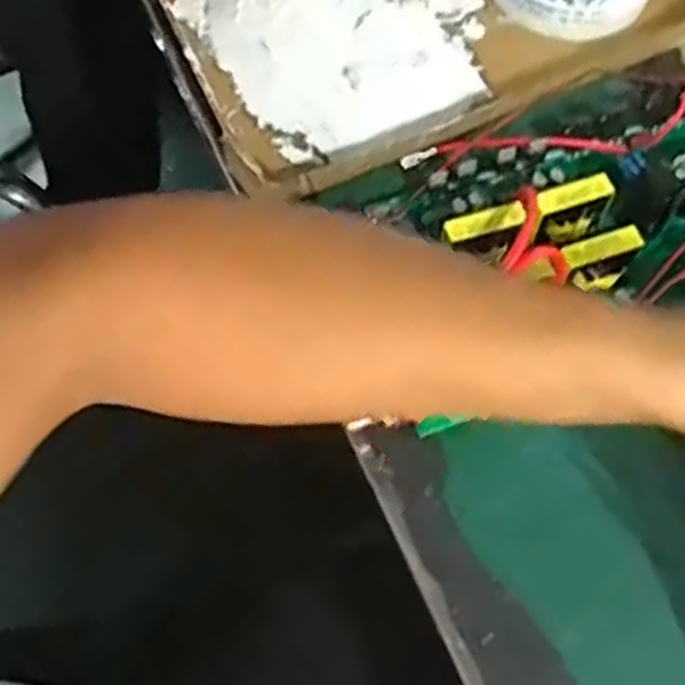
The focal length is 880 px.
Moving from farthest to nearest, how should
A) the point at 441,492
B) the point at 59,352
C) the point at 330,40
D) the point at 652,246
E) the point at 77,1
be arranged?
the point at 77,1 > the point at 330,40 > the point at 652,246 > the point at 441,492 > the point at 59,352

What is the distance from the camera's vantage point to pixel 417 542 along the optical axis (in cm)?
42.5

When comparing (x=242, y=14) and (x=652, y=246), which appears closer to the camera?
(x=652, y=246)

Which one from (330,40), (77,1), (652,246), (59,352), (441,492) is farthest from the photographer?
(77,1)

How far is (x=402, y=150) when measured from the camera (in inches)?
18.80

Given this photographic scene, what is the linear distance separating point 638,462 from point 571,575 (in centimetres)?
6.0

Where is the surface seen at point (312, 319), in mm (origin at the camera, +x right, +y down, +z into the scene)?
(-9, -8, 290)

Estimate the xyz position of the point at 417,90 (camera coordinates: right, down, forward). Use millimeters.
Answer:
(44, -148, 508)

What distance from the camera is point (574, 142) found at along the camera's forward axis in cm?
47.7

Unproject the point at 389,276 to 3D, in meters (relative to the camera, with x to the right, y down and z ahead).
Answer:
(0.016, -0.022, 0.290)

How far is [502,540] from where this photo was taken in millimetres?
412

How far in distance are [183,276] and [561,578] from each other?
228mm

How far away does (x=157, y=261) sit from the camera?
0.29 m

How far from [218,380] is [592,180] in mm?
237

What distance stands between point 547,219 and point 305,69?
174mm

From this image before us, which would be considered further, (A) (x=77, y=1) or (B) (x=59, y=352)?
(A) (x=77, y=1)

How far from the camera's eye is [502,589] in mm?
406

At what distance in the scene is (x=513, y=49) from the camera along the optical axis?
20.24 inches

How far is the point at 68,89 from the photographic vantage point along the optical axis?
1043 millimetres

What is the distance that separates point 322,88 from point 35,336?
0.929ft

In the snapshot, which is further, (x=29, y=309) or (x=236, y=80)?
(x=236, y=80)

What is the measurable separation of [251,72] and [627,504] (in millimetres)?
319

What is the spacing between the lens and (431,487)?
42.8cm
